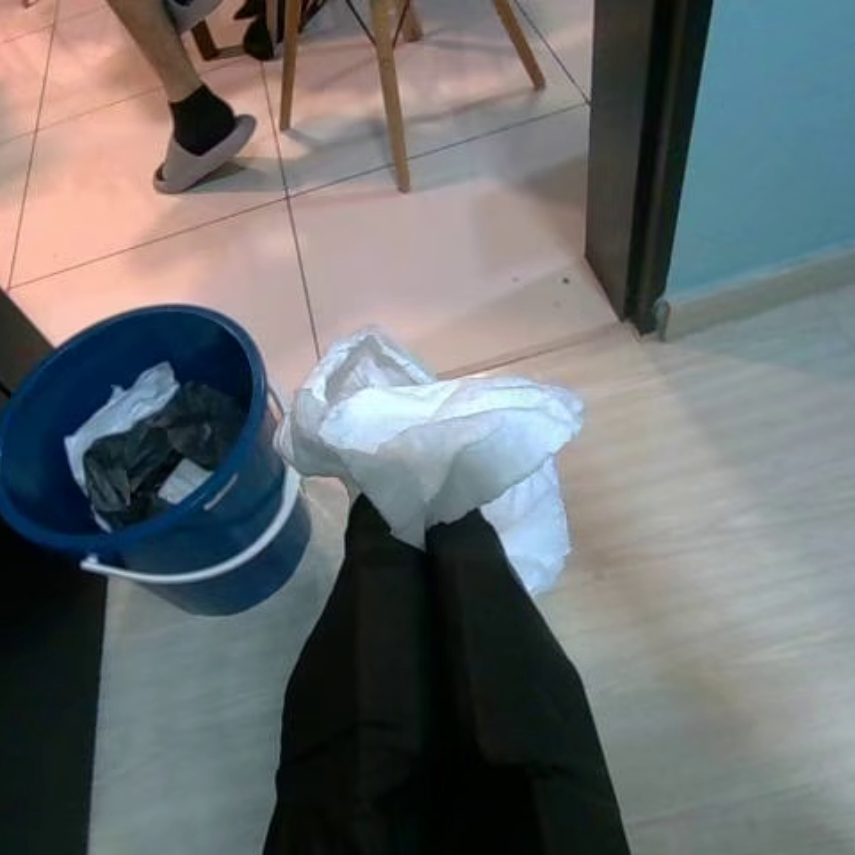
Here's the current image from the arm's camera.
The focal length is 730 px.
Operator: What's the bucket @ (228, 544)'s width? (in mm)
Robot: Close to 316 mm.
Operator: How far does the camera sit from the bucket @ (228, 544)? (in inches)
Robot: About 28.3 in.
